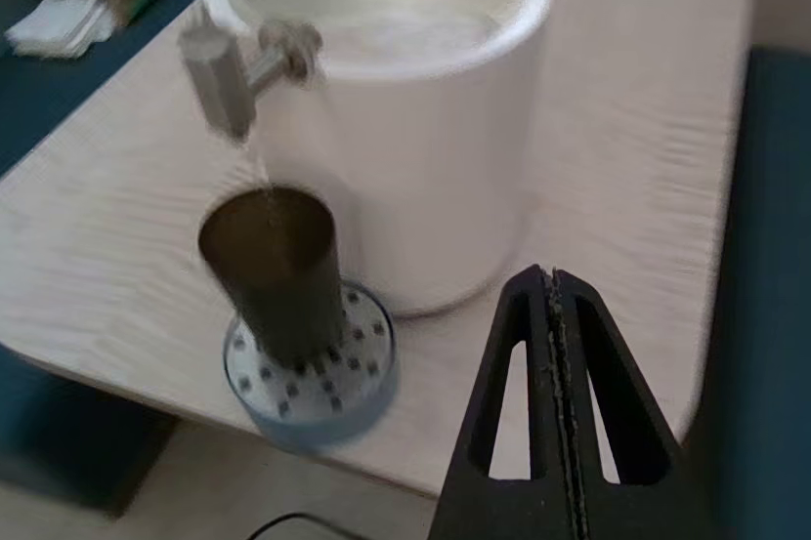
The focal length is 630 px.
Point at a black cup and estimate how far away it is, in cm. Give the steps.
Pixel: (267, 233)
Opposite edges: (240, 193), (336, 344)
Size in pixels = sqrt((336 - 240)^2 + (344 - 193)^2) = 179 px
Physical size: about 11.5 cm
Distance = focal length * physical size / size in pixels = 630 * 11.5 / 179 = 40.5 cm
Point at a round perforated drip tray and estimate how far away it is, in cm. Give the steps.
Pixel: (315, 401)
Opposite edges: (237, 396), (394, 345)
Size in pixels = sqrt((394 - 237)^2 + (396 - 345)^2) = 165 px
Physical size: about 11.2 cm
Distance = focal length * physical size / size in pixels = 630 * 11.2 / 165 = 42.8 cm
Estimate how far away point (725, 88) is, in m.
0.707
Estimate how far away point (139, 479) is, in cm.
112.2
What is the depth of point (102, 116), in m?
0.659
